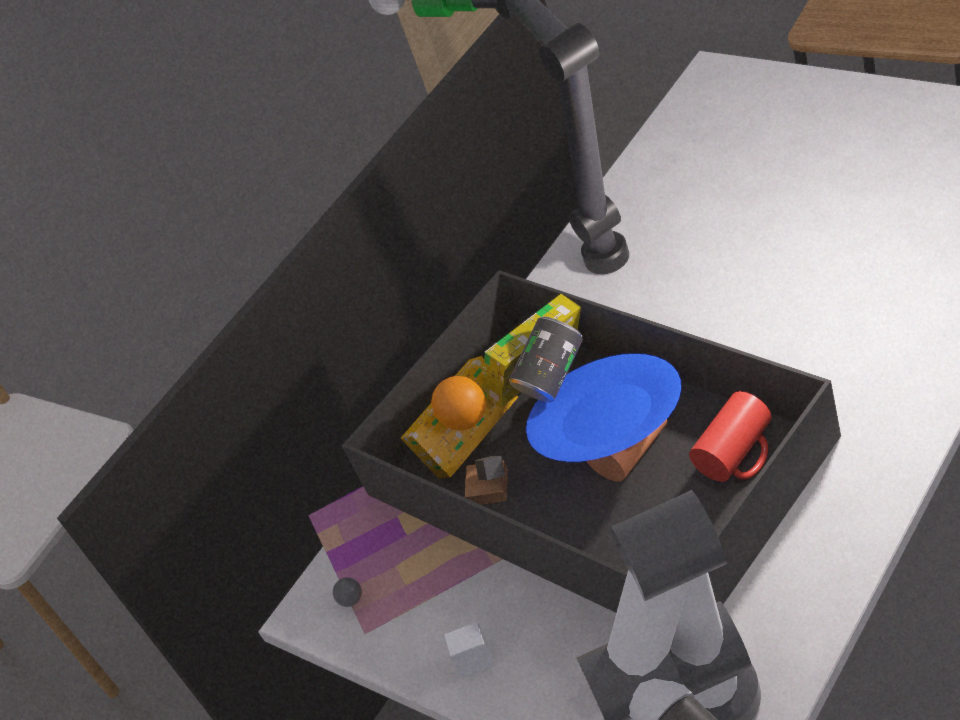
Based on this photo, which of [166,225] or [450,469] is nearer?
[450,469]

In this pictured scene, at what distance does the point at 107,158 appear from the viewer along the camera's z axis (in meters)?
4.95

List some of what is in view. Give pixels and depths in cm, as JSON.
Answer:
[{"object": "can", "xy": [546, 359], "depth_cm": 225.1}, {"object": "plate", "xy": [604, 408], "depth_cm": 225.8}]

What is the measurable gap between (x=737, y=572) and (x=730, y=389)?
326mm

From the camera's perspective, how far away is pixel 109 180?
191.15 inches

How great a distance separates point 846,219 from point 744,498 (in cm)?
67.8

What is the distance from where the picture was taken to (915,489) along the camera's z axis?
210.3cm

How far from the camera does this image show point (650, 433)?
214.0 cm

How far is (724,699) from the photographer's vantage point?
1917 mm

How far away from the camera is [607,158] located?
4225 millimetres

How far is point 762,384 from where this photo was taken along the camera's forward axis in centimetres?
222.1

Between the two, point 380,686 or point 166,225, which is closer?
point 380,686

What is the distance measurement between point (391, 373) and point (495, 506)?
2.353ft

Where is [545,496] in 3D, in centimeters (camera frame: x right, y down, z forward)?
(9.7, 20.2, 227.5)

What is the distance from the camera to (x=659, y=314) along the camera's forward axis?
2474 mm

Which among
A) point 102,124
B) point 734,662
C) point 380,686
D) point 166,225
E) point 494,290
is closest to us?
point 734,662

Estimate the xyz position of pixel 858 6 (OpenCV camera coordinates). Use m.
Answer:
(0.887, -0.829, 3.606)

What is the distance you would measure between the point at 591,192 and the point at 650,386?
368 millimetres
